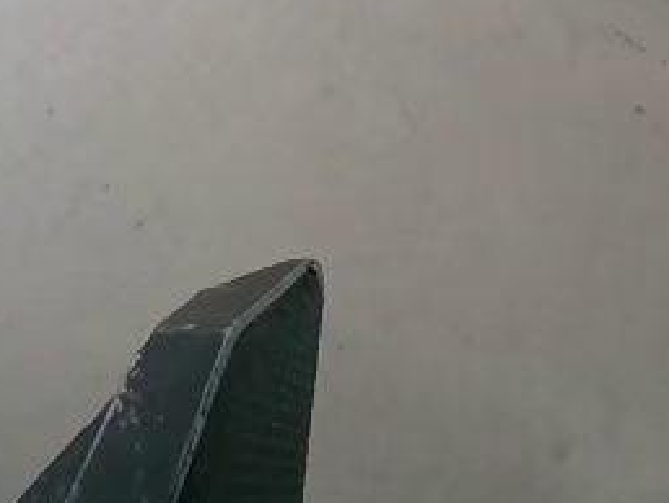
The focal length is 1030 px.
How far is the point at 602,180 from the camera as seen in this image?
7.28 inches

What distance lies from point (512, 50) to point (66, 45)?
87 mm

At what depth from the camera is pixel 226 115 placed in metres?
0.190

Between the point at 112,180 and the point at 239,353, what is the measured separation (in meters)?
0.108

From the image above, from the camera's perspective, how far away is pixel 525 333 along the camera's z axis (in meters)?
0.162

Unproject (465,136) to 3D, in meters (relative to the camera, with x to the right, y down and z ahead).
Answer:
(0.025, -0.022, 0.191)

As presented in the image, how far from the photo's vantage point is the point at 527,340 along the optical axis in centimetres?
16.1

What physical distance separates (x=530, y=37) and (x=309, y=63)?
4.8cm

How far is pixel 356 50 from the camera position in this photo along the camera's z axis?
204 millimetres

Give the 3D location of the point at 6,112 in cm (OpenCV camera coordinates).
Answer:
(-5.6, -2.4, 18.7)

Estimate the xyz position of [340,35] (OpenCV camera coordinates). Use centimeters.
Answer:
(0.2, -4.4, 20.7)

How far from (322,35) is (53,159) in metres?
0.059

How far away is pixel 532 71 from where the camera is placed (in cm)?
20.4

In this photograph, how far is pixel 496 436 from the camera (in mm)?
150

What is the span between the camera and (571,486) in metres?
0.145

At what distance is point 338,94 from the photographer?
0.196 metres

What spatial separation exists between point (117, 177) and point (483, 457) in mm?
78
